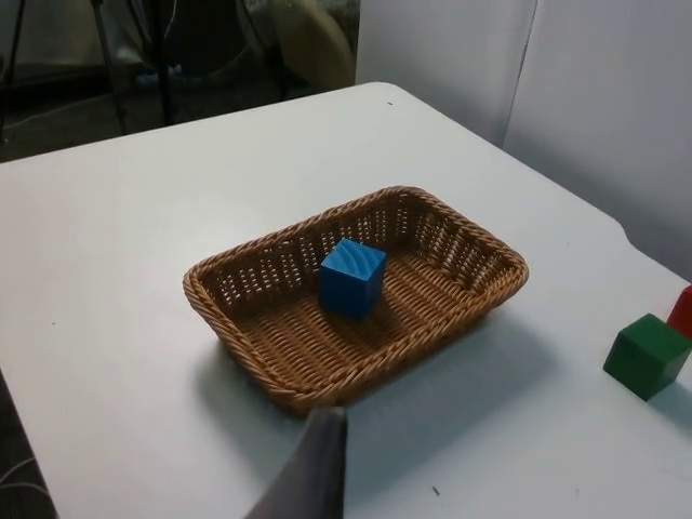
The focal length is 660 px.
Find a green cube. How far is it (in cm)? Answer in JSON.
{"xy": [647, 356], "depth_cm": 59.5}
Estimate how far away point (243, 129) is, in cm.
96.5
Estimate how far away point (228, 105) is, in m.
2.75
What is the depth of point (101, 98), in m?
2.73
